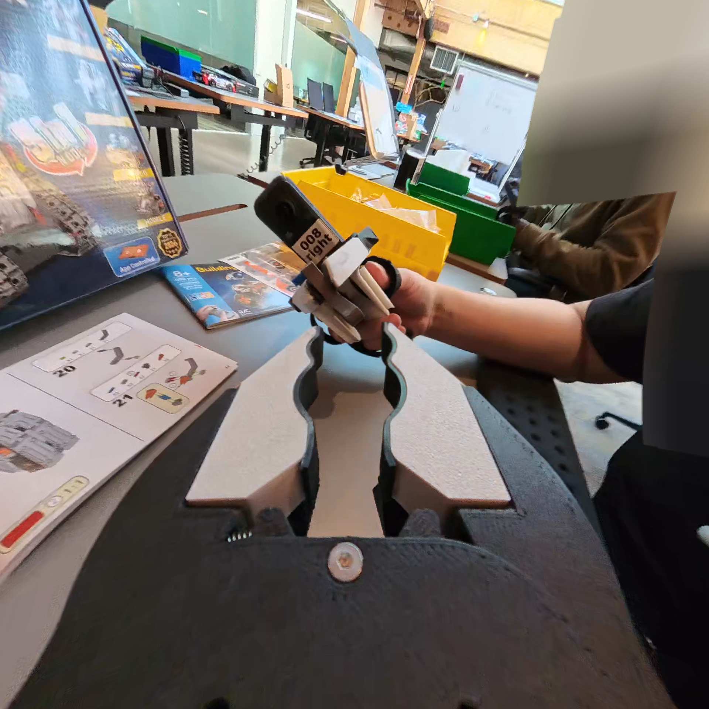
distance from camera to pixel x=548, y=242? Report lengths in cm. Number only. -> 85.0
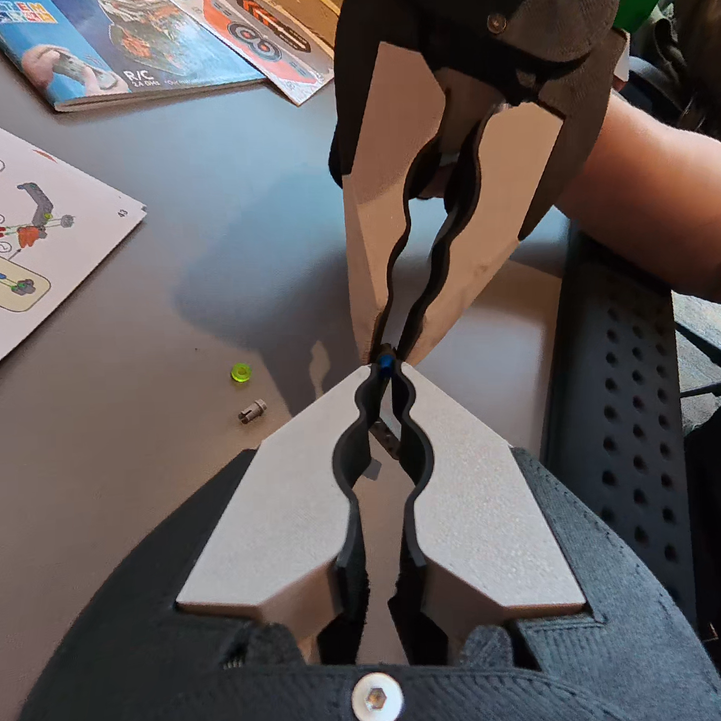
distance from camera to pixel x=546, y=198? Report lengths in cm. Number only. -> 14.7
